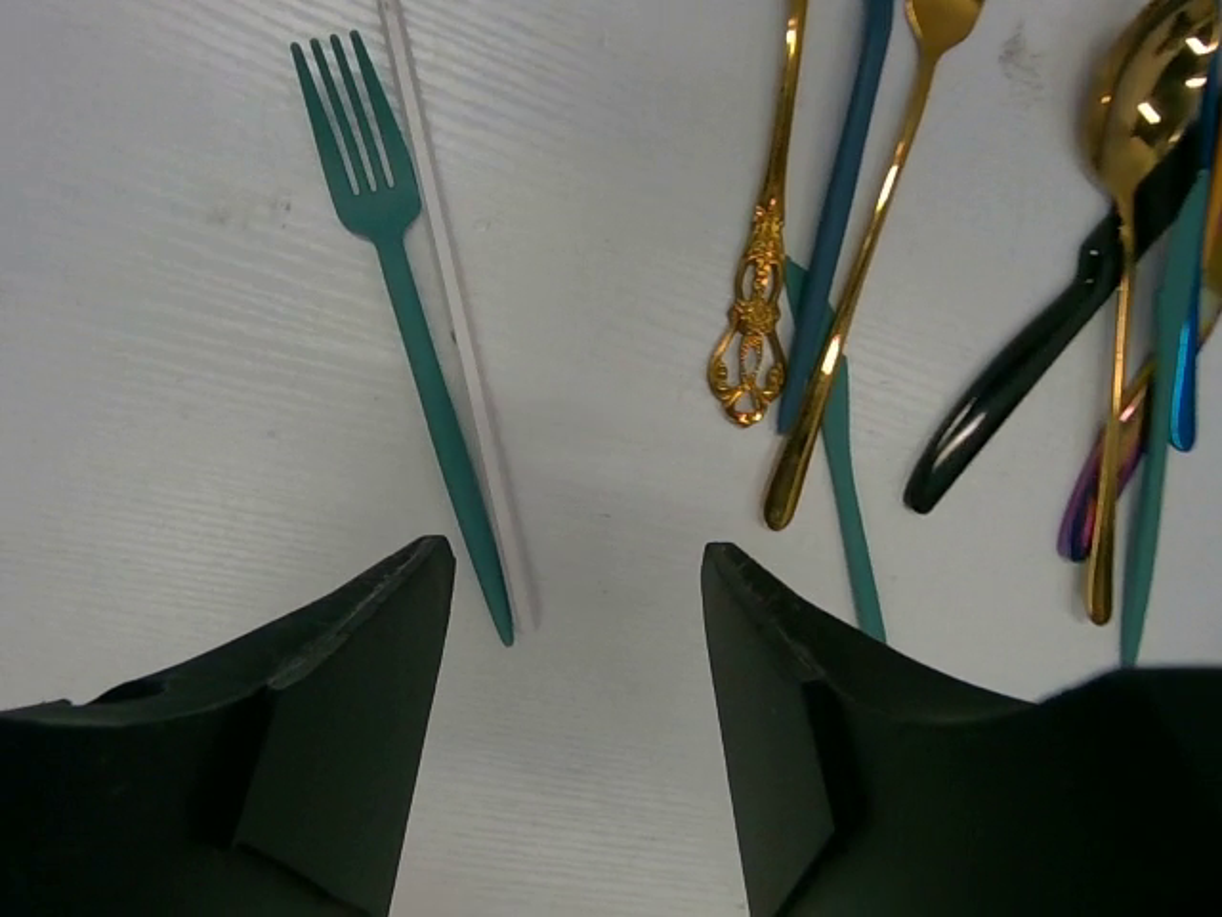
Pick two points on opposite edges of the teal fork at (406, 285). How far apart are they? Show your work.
Actual size ≈ 14.6 cm
Opposite edges: (342, 92), (505, 582)
Size in the image = √((505 − 342)² + (582 − 92)²) = 516 px
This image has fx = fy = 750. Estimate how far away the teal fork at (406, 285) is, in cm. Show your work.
Distance from the camera = focal length × actual size / size in the image = 750 × 14.6 / 516 = 21.2 cm
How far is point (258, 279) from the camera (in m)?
0.20
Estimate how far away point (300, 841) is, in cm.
8.0
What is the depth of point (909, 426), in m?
0.25
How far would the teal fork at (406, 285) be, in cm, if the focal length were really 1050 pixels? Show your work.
Distance from the camera = focal length × actual size / size in the image = 1050 × 14.6 / 516 = 29.7 cm
